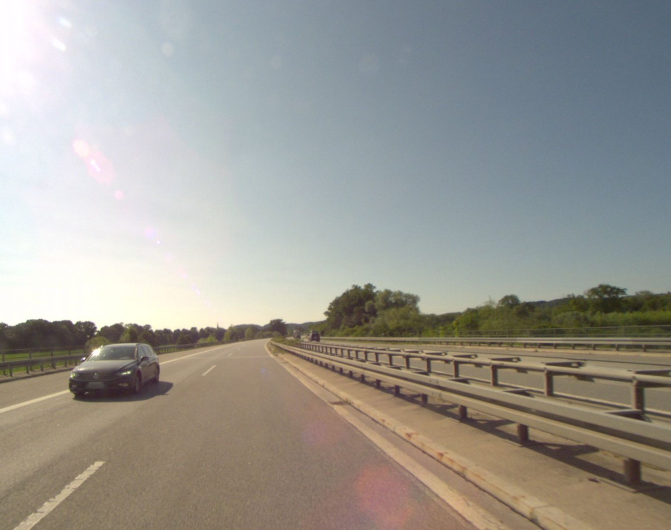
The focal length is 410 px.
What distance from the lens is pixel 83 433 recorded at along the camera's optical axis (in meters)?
6.13

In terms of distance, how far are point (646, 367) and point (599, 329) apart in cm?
1009

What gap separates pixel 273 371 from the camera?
18240mm

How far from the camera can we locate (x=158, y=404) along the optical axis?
9354 millimetres

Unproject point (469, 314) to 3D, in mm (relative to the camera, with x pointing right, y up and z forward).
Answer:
(14633, -6086, 52446)

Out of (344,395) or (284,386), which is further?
(284,386)

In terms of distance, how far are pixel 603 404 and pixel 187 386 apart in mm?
10694

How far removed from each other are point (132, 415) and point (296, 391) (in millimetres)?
5275

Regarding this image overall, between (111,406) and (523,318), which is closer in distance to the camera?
(111,406)

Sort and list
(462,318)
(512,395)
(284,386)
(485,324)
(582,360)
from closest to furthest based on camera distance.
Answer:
(512,395) < (284,386) < (582,360) < (485,324) < (462,318)

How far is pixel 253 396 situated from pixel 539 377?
22.4 ft

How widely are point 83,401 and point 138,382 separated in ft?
5.05

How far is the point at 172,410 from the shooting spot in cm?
845

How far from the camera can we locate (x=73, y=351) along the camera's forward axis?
873 inches

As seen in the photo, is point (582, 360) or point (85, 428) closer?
point (85, 428)

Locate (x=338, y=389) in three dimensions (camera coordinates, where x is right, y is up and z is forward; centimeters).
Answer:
(2, -341, 1125)

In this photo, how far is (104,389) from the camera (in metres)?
9.45

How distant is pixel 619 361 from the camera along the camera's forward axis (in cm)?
1895

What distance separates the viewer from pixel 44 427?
21.5 ft

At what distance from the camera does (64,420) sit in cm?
715

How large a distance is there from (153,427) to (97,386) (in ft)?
12.9

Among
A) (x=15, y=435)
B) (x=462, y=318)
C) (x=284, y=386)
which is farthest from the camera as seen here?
(x=462, y=318)

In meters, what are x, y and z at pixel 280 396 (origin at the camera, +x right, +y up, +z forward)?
(-1.56, -3.59, 10.97)
